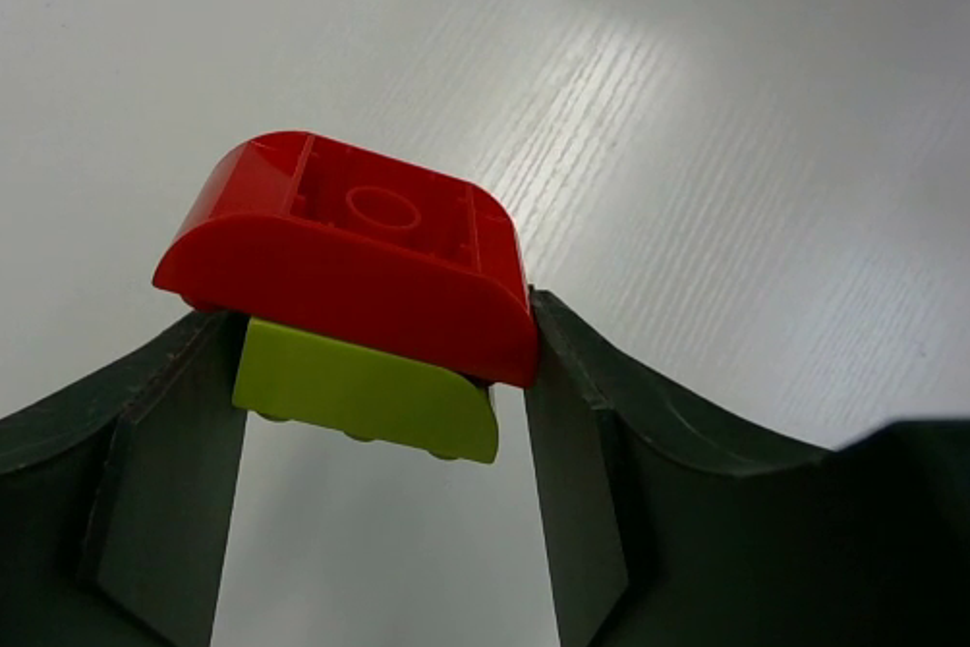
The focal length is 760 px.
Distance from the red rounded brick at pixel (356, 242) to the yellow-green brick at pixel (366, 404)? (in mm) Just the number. 32
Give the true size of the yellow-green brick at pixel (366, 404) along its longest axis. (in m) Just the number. 0.046
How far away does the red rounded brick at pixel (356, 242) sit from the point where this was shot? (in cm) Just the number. 11.5
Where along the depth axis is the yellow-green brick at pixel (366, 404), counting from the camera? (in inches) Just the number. 5.1
